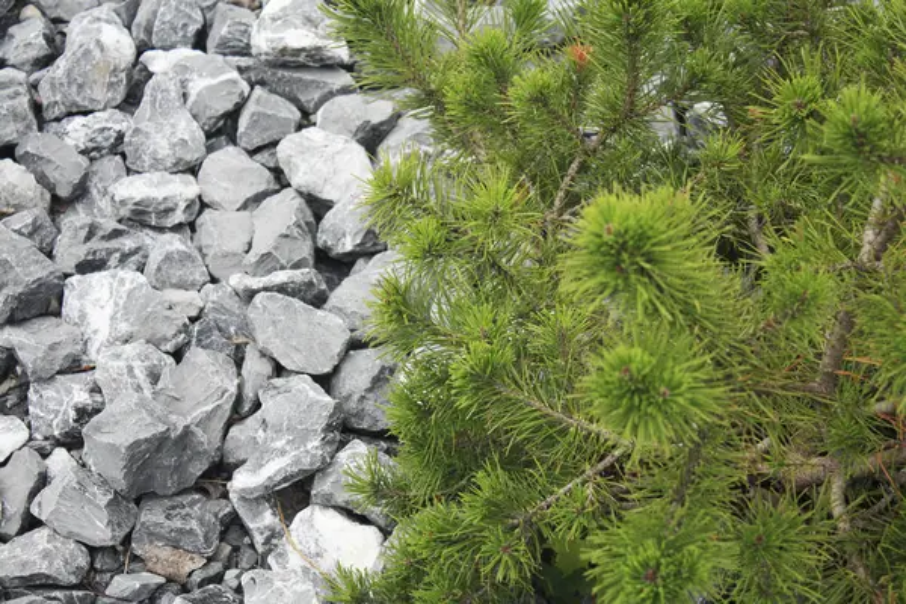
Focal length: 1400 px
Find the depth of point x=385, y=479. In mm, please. 1047 millimeters
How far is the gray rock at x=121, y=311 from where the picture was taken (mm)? 1259 millimeters
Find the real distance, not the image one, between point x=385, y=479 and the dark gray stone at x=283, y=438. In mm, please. 159 millimeters
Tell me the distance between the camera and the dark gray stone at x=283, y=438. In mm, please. 1175 millimeters
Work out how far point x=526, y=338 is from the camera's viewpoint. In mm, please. 962 millimeters
